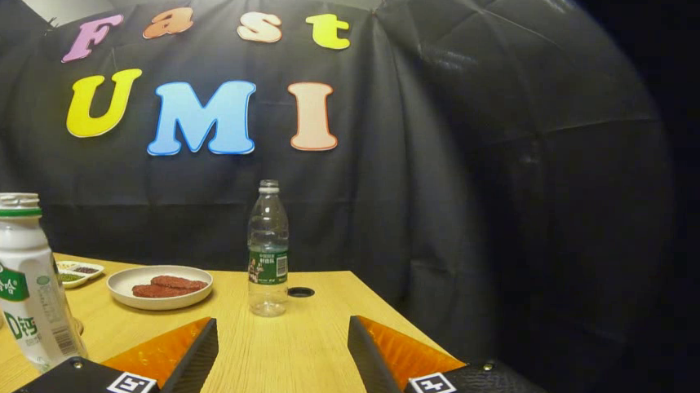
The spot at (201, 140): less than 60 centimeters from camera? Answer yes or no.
no
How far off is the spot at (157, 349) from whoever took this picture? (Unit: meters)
around 0.076 meters
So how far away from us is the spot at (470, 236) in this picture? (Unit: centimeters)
around 61.8 centimeters
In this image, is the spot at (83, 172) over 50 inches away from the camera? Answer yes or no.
no
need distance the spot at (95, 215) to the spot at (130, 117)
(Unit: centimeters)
around 41.6 centimeters
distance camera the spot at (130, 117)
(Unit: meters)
around 0.651 meters
